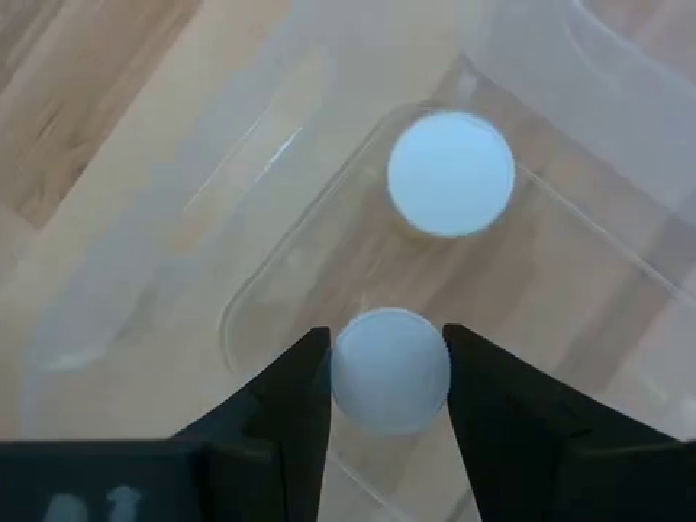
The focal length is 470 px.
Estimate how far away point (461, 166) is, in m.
0.098
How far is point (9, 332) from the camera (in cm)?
17.3
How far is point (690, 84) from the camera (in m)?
0.155
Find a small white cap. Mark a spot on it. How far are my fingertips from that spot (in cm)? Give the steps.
Where the fingertips would meet: pixel (385, 348), depth ≈ 11.0 cm
Small white cap: pixel (390, 357), depth ≈ 9.8 cm
Forward = object depth - fingertip depth = 9.8 - 11.0 = -1.2 cm
Right of the fingertips ≈ 0.0 cm
Down from the fingertips ≈ 0.0 cm
Distance = sqrt(forward^2 + right^2 + down^2) = sqrt((-1.2)^2 + 0.0^2 + 0.0^2) = 1.2 cm
